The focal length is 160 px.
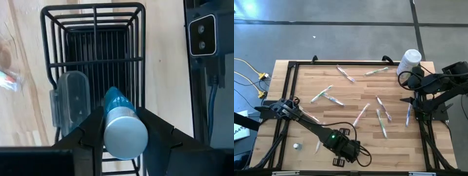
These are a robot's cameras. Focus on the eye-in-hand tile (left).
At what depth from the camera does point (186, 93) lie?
23.6cm

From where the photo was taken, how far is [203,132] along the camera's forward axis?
24.7 centimetres

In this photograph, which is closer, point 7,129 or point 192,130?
point 7,129

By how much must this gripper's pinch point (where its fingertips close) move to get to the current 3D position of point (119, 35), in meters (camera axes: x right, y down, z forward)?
(0.000, -0.088, 0.097)

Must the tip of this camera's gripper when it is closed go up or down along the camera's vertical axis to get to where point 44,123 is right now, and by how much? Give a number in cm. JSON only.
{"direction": "down", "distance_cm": 3.1}

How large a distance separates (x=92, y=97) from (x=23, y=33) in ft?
0.412

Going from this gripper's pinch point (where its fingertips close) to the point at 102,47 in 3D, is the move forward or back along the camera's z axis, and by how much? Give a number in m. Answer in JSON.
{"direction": "forward", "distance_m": 0.097}

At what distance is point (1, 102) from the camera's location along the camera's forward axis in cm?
21.1

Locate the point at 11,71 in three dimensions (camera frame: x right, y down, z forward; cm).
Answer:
(-14.5, -2.3, 20.7)

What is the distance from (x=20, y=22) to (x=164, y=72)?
0.207 m

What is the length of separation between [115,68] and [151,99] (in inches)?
2.74

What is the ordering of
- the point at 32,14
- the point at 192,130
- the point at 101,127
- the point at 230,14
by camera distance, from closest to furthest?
the point at 101,127
the point at 230,14
the point at 32,14
the point at 192,130

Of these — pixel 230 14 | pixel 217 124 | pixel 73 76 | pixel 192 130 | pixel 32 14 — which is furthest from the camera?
pixel 217 124

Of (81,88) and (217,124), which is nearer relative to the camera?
(81,88)

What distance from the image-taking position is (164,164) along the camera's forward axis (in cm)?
6.5

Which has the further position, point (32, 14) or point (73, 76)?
point (32, 14)

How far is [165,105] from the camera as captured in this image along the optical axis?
0.236 meters

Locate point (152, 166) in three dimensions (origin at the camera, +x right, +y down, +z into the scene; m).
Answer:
(0.017, 0.039, 0.079)

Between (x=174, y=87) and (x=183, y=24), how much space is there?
8.6 centimetres

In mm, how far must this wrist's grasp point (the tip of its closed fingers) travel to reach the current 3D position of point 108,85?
110

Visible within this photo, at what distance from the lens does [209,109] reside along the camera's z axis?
0.747 ft

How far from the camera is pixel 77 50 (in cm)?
20.7

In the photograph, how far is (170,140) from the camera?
64 millimetres

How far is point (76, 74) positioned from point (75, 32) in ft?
0.328

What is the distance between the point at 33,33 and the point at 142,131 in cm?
19.9

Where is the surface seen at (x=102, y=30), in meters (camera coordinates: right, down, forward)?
(-0.020, -0.074, 0.204)

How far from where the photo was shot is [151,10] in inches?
8.45
